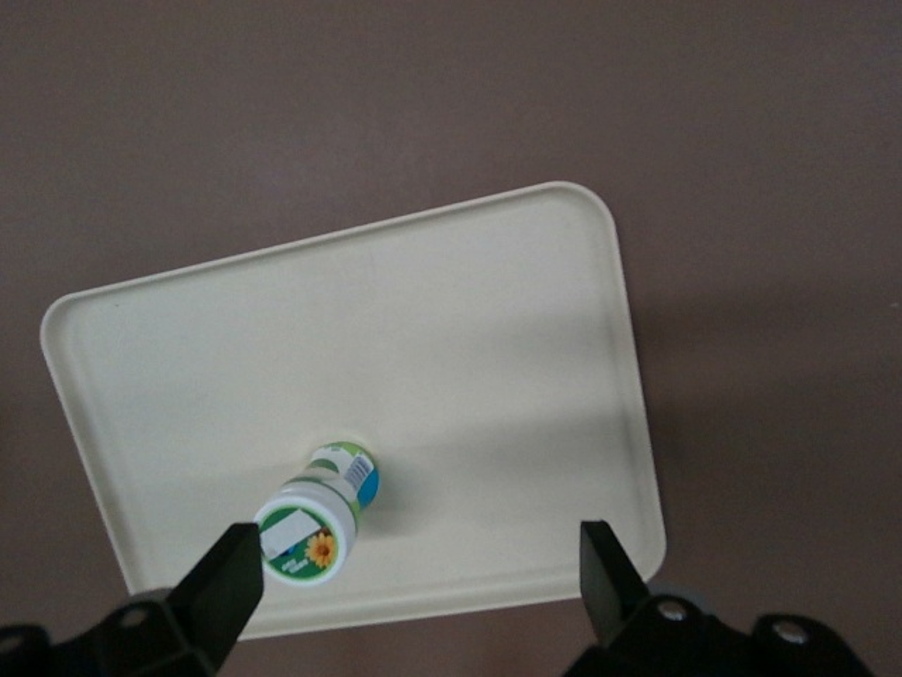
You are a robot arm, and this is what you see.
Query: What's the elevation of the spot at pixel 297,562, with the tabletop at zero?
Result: ~101 mm
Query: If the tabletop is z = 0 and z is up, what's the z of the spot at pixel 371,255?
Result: ~0 mm
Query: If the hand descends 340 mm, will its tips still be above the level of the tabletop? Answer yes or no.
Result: no
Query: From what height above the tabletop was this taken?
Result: ~337 mm
